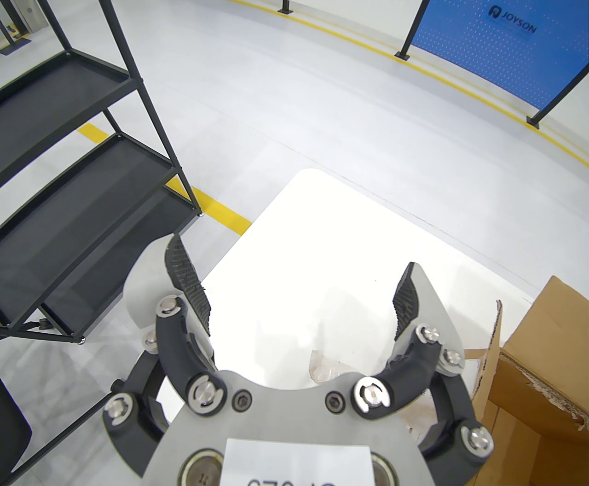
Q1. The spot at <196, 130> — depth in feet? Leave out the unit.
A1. 4.6

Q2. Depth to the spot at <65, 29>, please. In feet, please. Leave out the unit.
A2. 6.1

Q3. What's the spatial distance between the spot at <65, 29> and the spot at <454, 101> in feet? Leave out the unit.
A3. 12.5

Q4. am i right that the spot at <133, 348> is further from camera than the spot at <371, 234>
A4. yes

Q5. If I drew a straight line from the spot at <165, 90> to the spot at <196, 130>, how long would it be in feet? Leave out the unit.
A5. 1.7

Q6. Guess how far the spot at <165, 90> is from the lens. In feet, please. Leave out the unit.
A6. 5.1

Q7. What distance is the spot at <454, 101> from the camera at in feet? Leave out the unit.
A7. 6.0

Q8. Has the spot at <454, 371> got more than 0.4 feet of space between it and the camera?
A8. no

